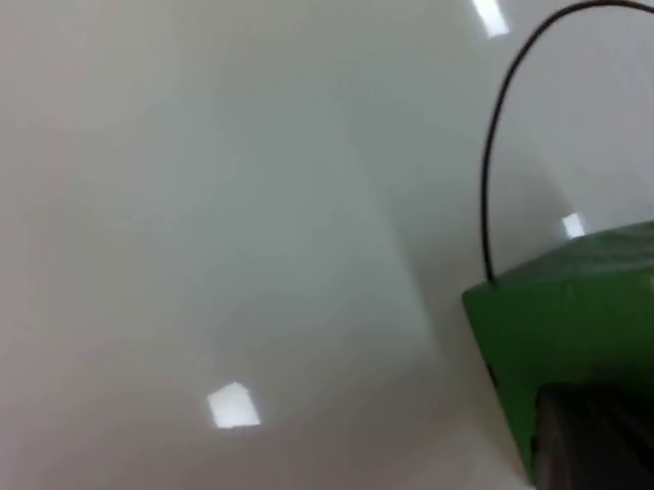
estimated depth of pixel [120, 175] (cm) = 12
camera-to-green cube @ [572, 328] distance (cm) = 12
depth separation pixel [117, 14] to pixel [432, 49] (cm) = 3
